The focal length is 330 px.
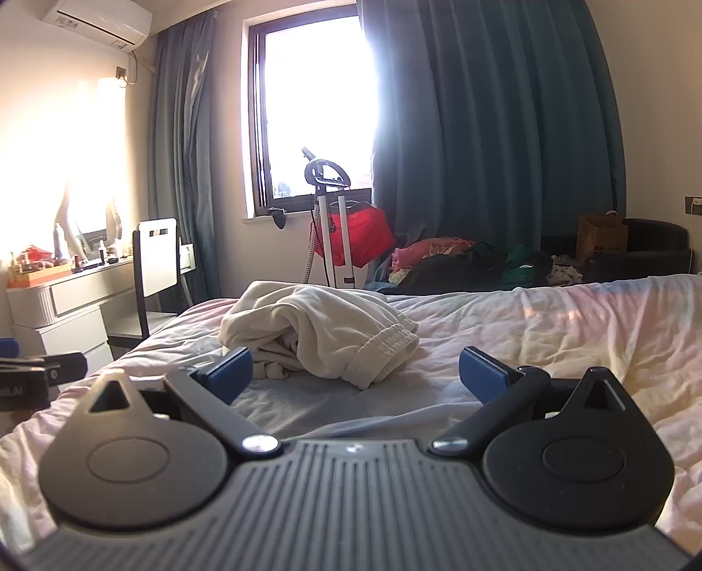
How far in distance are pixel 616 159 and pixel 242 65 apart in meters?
2.49

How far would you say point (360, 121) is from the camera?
181.3 centimetres

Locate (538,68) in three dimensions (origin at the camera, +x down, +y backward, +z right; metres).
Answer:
(-1.192, -1.376, 1.042)

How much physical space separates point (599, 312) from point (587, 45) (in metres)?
1.91

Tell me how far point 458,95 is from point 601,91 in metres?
0.96

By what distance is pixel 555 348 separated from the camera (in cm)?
46.4

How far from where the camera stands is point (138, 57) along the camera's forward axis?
161.6 centimetres

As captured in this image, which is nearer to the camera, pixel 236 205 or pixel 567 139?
pixel 567 139

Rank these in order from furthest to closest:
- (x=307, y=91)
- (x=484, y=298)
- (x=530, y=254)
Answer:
(x=307, y=91) > (x=530, y=254) > (x=484, y=298)

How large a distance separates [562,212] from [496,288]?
0.81m

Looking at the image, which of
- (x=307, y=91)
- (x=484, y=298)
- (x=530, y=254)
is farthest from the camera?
(x=307, y=91)

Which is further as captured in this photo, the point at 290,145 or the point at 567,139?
the point at 290,145

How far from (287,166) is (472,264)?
1.38m

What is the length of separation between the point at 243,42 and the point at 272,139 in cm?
80.8

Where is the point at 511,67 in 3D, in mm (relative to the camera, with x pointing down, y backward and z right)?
(-1175, -1410, 874)

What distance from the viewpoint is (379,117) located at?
5.360 ft

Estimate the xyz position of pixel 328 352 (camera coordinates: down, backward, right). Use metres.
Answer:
(0.096, -0.396, -0.035)

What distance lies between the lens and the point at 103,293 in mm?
1160

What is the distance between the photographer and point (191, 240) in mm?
2028

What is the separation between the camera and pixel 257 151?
2.00 metres

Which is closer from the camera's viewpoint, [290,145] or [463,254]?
[463,254]

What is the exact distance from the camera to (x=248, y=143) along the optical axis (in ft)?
6.48

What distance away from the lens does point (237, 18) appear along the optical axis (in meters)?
1.72
